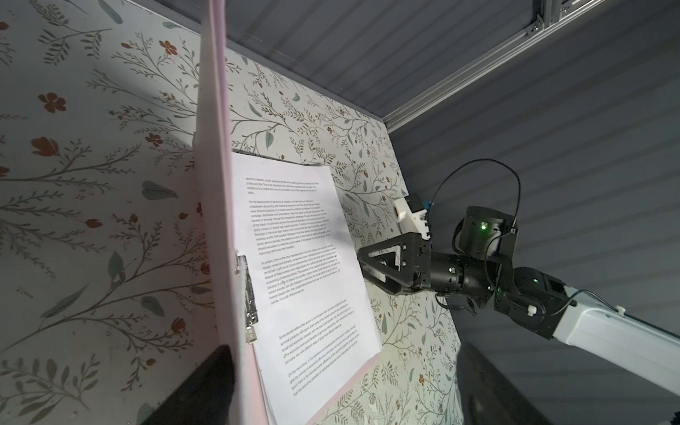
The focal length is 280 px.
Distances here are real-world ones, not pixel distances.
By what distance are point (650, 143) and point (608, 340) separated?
47.5 cm

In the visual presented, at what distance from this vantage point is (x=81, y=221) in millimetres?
221

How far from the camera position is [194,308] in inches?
10.35

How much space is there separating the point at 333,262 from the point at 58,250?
0.31 meters

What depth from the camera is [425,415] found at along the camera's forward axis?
0.50m

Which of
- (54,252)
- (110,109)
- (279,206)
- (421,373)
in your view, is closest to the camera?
(54,252)

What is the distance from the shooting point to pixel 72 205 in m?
0.22

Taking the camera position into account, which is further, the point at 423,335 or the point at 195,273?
the point at 423,335

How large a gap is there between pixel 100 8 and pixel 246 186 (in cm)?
22.2

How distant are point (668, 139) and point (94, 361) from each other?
3.071ft

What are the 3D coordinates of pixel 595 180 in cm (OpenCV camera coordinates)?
(57.5, -6.8, 61.1)

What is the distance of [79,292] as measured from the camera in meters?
0.21

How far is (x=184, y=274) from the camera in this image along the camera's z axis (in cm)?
26.5

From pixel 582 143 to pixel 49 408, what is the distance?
0.90 metres

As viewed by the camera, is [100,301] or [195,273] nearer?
[100,301]

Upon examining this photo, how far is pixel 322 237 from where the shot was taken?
43.6 cm

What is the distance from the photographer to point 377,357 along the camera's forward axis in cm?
45.2

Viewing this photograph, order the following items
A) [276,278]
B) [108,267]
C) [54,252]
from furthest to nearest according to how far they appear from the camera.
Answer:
1. [276,278]
2. [108,267]
3. [54,252]

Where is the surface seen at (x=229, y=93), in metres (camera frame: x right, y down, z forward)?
(-0.155, -0.157, 0.385)

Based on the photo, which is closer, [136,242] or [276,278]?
[136,242]

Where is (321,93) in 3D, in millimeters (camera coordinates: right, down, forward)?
(-39, -244, 595)

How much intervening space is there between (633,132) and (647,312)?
355 mm

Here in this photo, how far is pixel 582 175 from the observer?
2.048 ft
